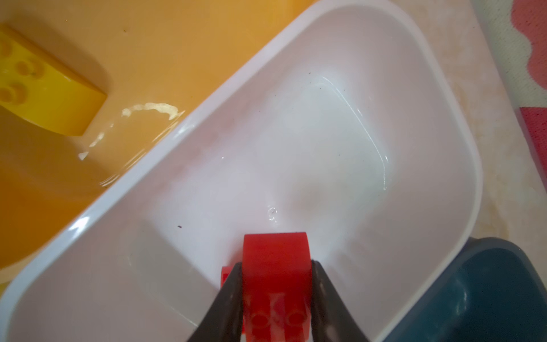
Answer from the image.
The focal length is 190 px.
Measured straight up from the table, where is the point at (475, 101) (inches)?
about 0.0 inches
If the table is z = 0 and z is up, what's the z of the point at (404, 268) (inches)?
about 2.0 inches
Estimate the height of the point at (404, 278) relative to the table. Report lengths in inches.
about 2.1 inches
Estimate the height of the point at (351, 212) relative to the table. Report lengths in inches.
about 0.0 inches
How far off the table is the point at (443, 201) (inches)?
about 1.9 inches
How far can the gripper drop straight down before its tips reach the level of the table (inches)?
about 2.6 inches
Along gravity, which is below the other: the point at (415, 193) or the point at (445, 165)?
the point at (415, 193)
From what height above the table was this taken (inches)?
about 6.1 inches
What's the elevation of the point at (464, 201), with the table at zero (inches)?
about 2.4 inches
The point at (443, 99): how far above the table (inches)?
about 2.5 inches
